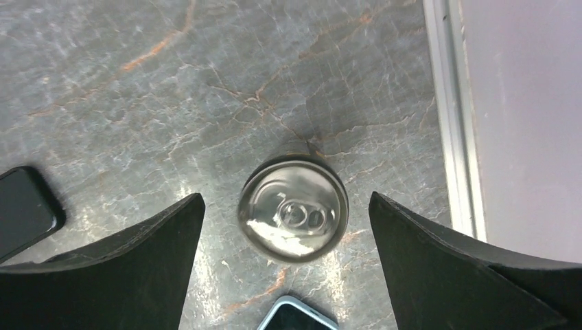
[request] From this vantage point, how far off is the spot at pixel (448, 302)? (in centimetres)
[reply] 7.7 centimetres
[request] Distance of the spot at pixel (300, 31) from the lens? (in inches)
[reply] 10.9 inches
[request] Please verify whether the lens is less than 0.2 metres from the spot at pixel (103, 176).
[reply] No
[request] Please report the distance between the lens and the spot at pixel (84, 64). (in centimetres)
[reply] 29.0 centimetres
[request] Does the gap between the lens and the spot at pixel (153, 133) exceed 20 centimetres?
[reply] Yes
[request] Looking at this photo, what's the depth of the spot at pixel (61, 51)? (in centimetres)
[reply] 28.9 centimetres
